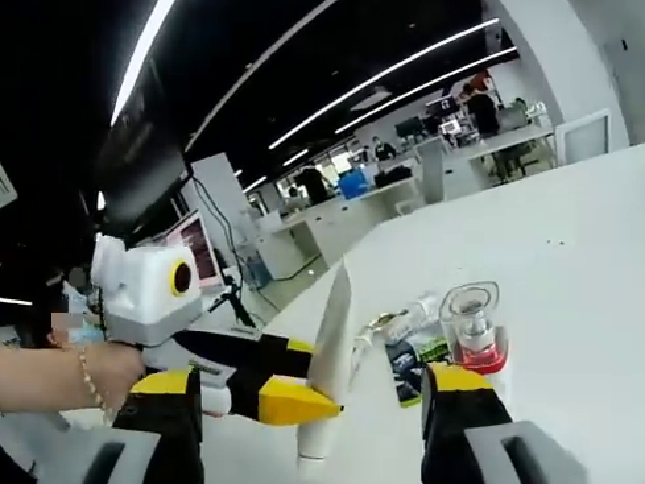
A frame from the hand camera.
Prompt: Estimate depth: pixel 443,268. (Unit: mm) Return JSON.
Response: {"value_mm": 566}

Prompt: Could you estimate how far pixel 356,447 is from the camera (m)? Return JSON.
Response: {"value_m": 0.249}

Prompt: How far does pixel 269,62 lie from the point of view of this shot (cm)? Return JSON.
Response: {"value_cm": 303.3}

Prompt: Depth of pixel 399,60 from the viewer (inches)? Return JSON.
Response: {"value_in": 156.7}

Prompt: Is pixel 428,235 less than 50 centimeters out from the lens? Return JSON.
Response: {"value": false}

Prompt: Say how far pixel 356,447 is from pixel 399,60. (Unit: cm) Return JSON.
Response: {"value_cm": 522.1}

